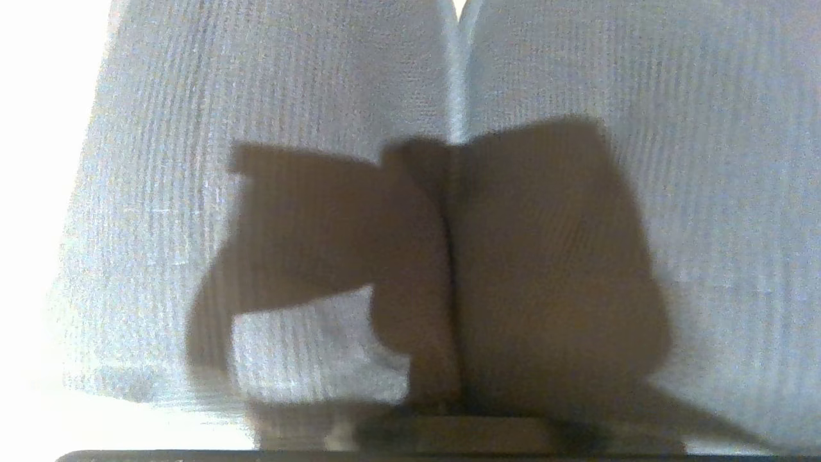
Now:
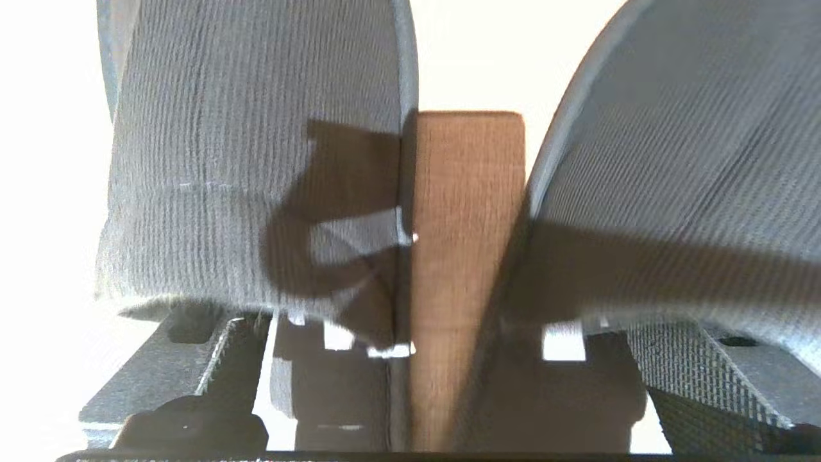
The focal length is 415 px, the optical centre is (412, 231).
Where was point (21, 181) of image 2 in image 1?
out of view
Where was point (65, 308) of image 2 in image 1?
out of view
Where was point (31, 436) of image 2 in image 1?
out of view
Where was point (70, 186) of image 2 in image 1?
out of view
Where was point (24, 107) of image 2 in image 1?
out of view
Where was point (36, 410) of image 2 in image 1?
out of view
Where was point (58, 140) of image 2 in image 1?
out of view
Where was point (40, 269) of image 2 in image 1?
out of view
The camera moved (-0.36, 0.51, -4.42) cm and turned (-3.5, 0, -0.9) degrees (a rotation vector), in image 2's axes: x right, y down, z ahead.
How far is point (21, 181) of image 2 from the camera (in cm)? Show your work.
Same point in image 1: out of view, so can't triangulate
Depth ≈ 14.8 cm
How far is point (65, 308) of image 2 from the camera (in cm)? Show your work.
Same point in image 1: out of view, so can't triangulate
Depth ≈ 14.9 cm
